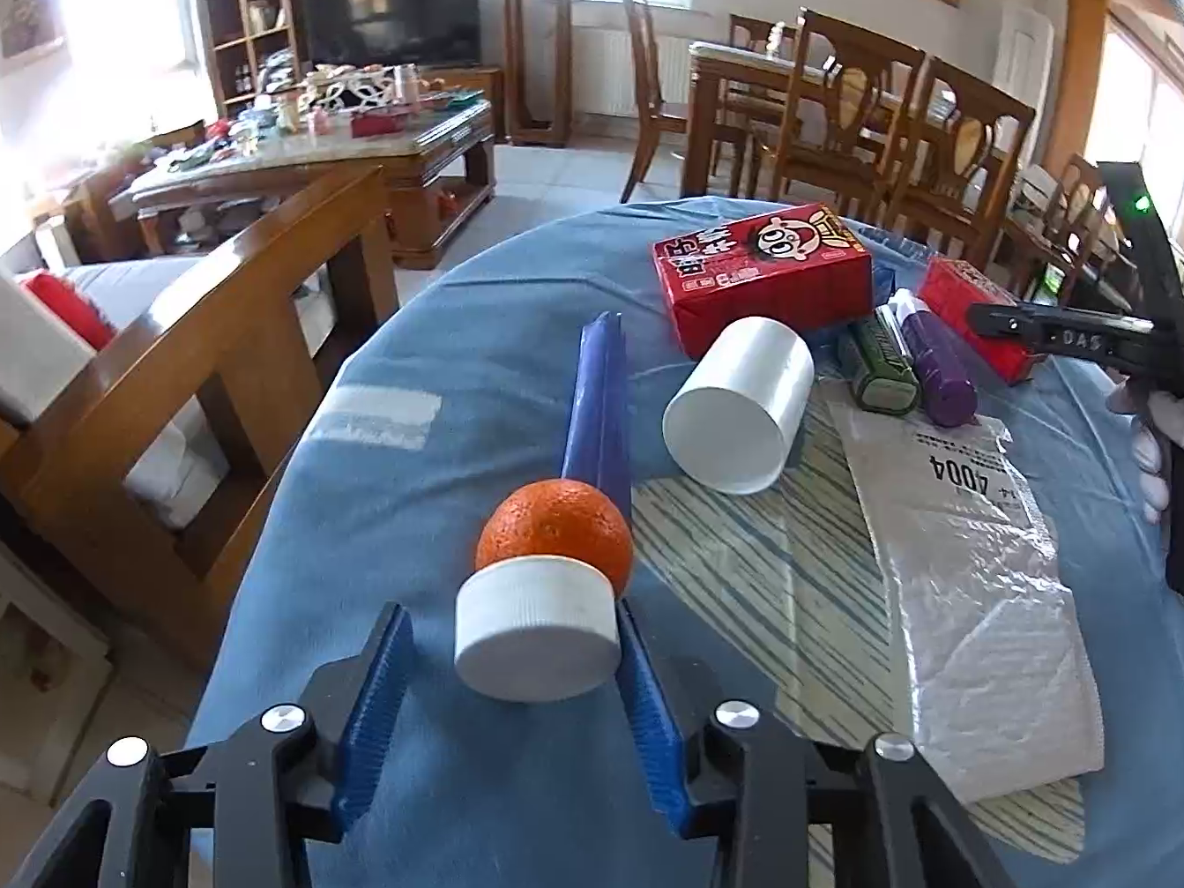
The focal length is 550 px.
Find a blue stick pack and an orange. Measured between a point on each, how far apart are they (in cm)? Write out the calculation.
Blue stick pack: at (599, 404), depth ≈ 18.4 cm
Orange: at (554, 528), depth ≈ 12.2 cm
Difference in the image plane ≈ 4.2 cm
Depth difference = 18.4 − 12.2 = 6.2 cm
Total distance = √(difference in the image plane² + depth difference²) = √(4.2² + 6.2²) = 7.5 cm
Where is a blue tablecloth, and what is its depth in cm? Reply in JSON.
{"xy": [487, 862], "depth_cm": 10.2}
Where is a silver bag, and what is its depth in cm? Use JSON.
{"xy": [964, 562], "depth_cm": 14.9}
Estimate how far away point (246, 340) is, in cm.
74.3
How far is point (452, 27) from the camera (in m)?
2.530
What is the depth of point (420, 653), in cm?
13.7
